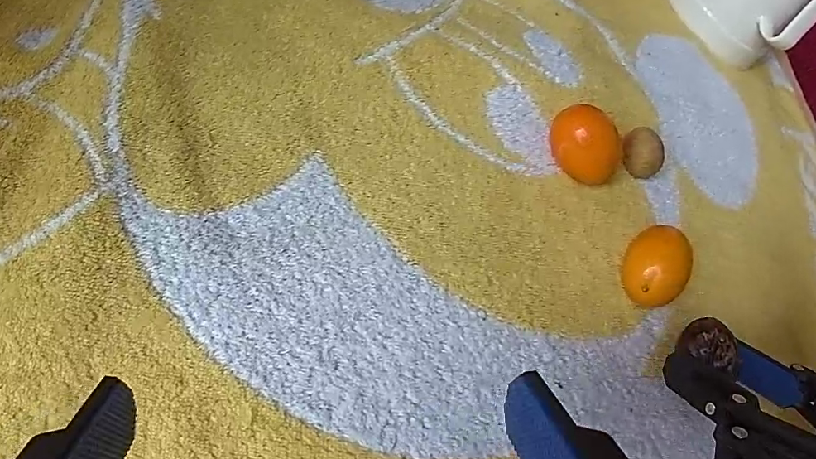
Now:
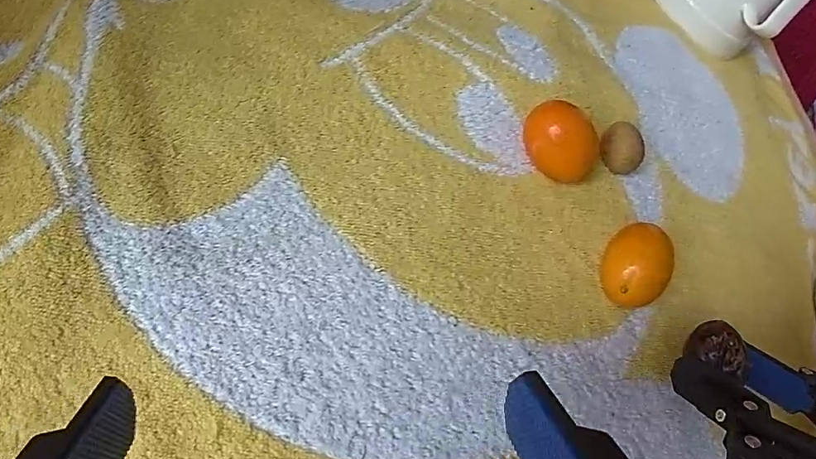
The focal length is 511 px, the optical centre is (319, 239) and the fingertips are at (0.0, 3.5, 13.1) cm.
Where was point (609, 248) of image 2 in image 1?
[630, 249]
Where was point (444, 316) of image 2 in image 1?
[473, 310]
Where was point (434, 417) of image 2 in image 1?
[462, 408]
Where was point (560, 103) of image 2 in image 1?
[585, 107]
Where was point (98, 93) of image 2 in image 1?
[135, 80]
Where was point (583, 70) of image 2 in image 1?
[605, 76]
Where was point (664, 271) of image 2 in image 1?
[683, 273]
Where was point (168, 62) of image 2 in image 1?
[205, 53]
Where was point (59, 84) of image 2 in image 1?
[94, 71]
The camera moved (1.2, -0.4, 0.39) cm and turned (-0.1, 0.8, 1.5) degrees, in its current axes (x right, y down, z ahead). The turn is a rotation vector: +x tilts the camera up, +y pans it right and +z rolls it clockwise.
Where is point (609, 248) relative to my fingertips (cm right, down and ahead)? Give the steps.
Match in image 1: (630, 249)
Lens distortion: too large to triangulate
Depth by eye ≈ 21.5 cm
Right of the camera ≈ 13.8 cm
Down from the camera ≈ 0.4 cm
From the fingertips = (right, down, depth) − fingertips = (13.8, 0.4, 21.5) − (0.0, 3.5, 13.1) = (13.8, -3.1, 8.4) cm
Would the fingertips close on that exact spot? no
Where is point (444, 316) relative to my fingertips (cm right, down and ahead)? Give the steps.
Match in image 1: (473, 310)
Lens distortion: too large to triangulate
Depth by eye ≈ 21.0 cm
Right of the camera ≈ 5.3 cm
Down from the camera ≈ 3.3 cm
From the fingertips = (right, down, depth) − fingertips = (5.3, 3.3, 21.0) − (0.0, 3.5, 13.1) = (5.3, -0.2, 7.9) cm
Would the fingertips close on that exact spot? no
